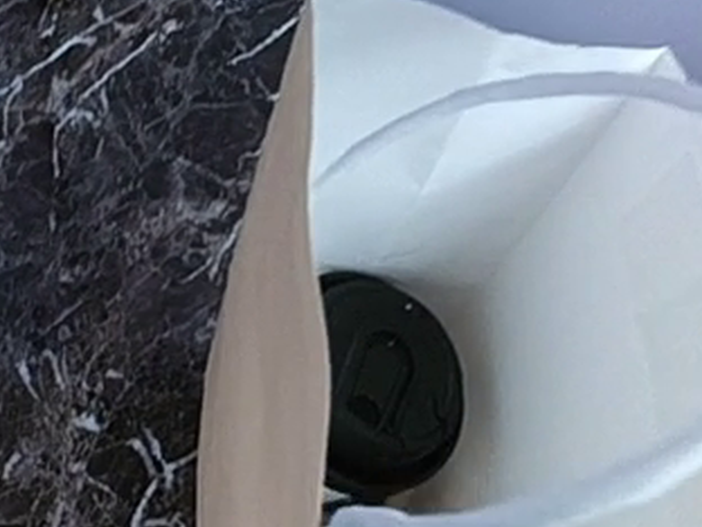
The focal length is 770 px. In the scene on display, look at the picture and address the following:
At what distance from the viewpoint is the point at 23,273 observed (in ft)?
1.363

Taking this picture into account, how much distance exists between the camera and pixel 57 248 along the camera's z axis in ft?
1.411

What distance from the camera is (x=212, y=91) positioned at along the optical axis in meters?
0.523

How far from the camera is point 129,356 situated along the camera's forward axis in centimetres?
40.8

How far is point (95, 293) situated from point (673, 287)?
1.037 ft

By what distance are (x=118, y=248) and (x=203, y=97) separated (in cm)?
13.4

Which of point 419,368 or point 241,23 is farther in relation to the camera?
point 241,23

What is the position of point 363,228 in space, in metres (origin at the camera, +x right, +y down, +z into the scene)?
(0.005, -0.013, 0.285)

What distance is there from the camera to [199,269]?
1.467 ft

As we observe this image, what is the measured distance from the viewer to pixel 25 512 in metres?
0.350

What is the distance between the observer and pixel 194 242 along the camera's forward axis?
1.498ft

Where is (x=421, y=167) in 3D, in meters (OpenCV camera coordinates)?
(0.024, -0.032, 0.259)

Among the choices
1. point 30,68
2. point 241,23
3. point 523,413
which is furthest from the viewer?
point 241,23

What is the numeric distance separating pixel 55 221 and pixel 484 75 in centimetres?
30.7

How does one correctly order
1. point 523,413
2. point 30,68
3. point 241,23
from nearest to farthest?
1. point 523,413
2. point 30,68
3. point 241,23

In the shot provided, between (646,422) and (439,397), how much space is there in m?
0.089

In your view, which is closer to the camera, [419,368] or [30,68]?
[419,368]

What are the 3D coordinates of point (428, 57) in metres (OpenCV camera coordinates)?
(0.022, -0.058, 0.213)

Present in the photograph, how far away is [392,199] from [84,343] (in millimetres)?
219

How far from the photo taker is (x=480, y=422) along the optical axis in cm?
31.1

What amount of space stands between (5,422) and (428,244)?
0.240 metres

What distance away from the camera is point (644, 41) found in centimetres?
61.5

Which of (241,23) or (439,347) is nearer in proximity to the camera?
(439,347)
